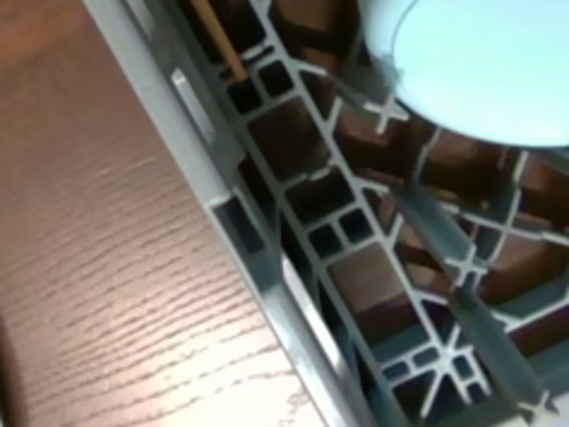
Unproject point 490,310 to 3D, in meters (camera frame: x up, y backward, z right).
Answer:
(-0.039, -0.335, 0.082)

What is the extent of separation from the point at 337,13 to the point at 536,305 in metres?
0.142

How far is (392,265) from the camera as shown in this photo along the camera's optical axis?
0.324 m

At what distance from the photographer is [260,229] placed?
245 millimetres

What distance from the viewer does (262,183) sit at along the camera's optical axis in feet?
0.970

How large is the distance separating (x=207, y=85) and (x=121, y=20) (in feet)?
0.231

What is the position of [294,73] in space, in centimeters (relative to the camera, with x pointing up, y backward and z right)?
(5.4, -29.6, 0.3)

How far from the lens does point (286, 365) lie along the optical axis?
13.91 inches

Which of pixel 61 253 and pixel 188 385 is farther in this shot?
pixel 188 385

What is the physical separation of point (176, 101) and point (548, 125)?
11.6 centimetres

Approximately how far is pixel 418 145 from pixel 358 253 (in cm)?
5.1

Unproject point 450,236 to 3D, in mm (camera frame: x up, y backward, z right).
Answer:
(-7, -280, 56)

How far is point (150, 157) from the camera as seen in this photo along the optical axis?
32.1 centimetres

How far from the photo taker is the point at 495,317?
31.2 cm

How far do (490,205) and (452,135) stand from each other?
0.101ft

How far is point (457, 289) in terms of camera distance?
1.075ft

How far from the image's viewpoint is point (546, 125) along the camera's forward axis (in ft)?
0.816

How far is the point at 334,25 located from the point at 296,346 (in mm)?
133

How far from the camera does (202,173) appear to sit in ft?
0.724
